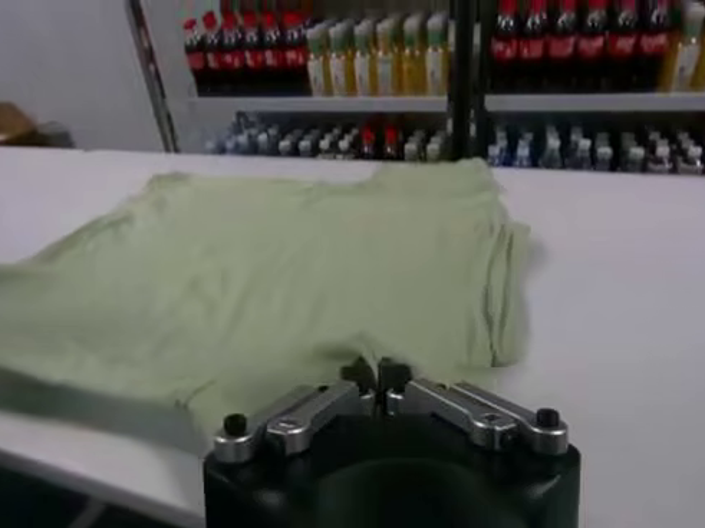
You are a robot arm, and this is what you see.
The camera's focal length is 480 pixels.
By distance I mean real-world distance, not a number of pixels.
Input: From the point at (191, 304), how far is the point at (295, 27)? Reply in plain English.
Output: It's about 47.4 in.
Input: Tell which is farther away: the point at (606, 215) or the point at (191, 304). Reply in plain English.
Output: The point at (606, 215) is the more distant one.
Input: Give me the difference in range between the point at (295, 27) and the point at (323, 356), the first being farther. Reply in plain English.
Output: The point at (295, 27) is 41.1 in farther back.
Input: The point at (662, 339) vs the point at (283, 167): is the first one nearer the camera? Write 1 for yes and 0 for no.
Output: 1
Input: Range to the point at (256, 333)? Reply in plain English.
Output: Roughly 17.1 in.
